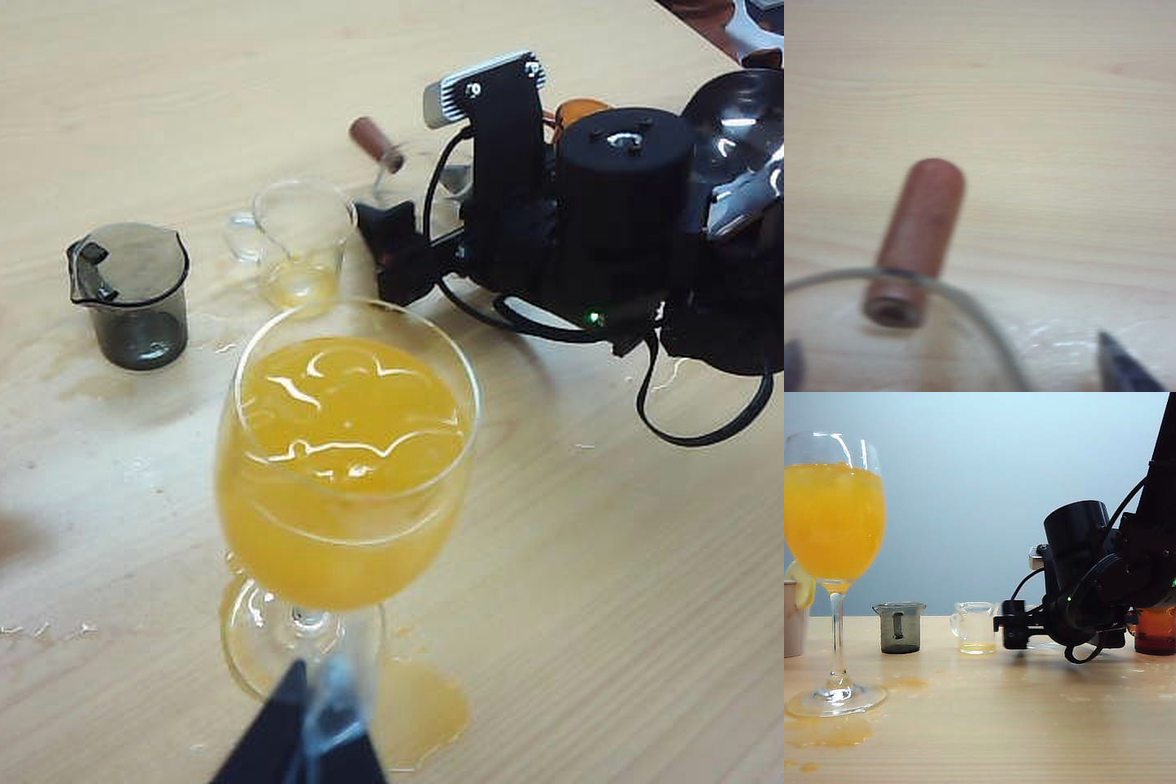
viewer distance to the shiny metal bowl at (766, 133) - 61 centimetres
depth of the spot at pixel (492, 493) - 41 centimetres
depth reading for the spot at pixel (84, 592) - 35 centimetres
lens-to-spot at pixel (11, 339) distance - 42 centimetres
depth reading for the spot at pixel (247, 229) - 50 centimetres
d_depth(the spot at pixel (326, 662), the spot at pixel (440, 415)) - 14 centimetres
